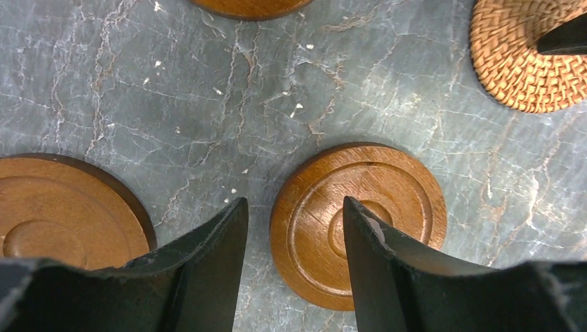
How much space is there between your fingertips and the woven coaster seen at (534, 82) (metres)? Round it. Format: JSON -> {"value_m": 0.16}
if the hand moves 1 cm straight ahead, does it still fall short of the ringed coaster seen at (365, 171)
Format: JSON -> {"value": true}
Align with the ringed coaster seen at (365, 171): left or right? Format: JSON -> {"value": "right"}
